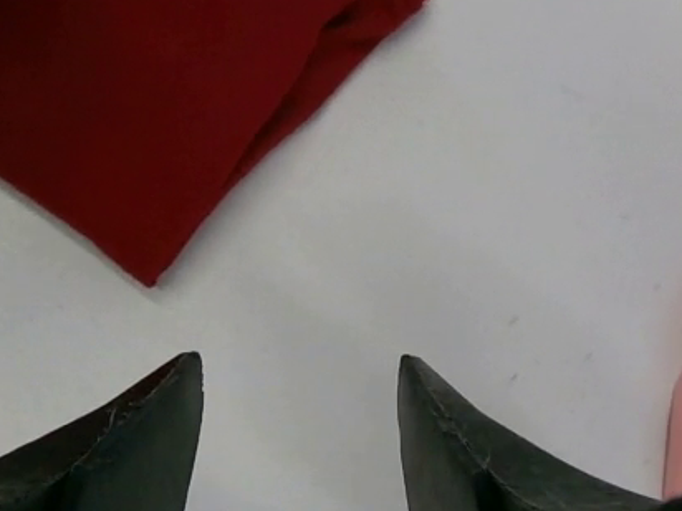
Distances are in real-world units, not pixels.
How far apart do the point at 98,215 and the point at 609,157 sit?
0.331m

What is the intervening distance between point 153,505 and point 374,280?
279mm

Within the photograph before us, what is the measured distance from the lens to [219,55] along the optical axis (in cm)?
34.3

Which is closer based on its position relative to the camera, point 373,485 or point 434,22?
point 373,485

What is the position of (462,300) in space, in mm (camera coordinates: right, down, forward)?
(74, 27, 397)

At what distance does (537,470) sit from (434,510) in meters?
0.023

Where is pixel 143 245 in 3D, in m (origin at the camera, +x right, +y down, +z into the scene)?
(-0.097, -0.005, 0.318)

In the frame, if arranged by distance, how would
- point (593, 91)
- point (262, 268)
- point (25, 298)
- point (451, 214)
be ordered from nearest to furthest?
point (25, 298) < point (262, 268) < point (451, 214) < point (593, 91)

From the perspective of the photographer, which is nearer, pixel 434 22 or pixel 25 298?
pixel 25 298

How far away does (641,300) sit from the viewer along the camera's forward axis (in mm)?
446

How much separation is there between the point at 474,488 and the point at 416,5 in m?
0.362

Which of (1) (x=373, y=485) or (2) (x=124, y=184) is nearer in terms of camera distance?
(2) (x=124, y=184)

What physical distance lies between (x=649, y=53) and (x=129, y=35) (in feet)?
1.160

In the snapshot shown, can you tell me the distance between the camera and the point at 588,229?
435mm

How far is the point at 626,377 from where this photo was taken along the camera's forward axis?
1.428 feet

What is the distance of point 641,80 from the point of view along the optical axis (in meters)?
0.464

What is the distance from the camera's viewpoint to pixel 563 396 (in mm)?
416

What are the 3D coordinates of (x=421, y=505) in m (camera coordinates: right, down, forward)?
(0.014, 0.044, 0.113)

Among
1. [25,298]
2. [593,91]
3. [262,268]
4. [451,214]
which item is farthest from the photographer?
[593,91]

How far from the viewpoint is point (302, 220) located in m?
0.365

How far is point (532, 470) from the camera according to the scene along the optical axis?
8.3 centimetres

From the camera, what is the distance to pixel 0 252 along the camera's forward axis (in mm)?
308

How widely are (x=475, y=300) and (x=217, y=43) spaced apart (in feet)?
0.686
